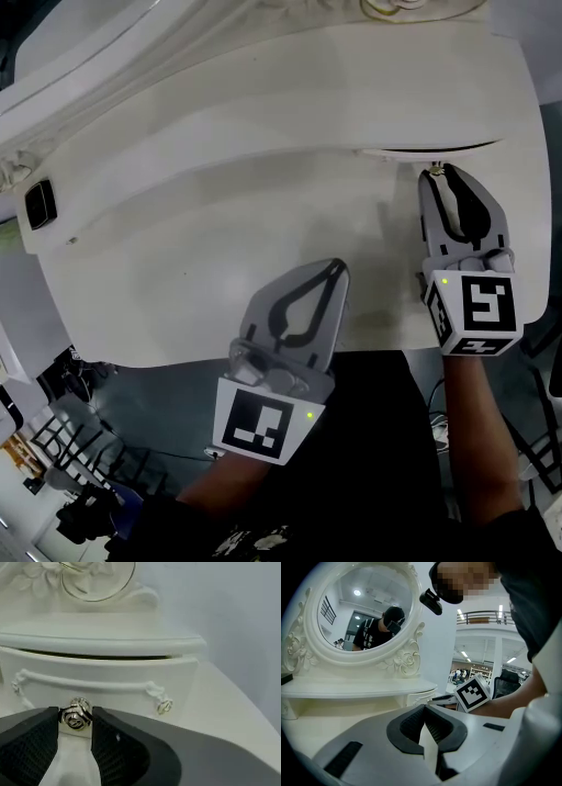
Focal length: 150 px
Can you tell if the spot at pixel column 151, row 565 is closer to the camera than the spot at pixel column 137, row 698? (Y/N)

N.

closer one? the spot at pixel column 166, row 577 / the spot at pixel column 154, row 700

spot at pixel column 154, row 700

Quick one: the spot at pixel column 156, row 702 nearer the lens than the spot at pixel column 154, row 572? (Y/N)

Y.

Distance of the spot at pixel column 101, row 693 from camera < 70mm? (Y/N)

N.

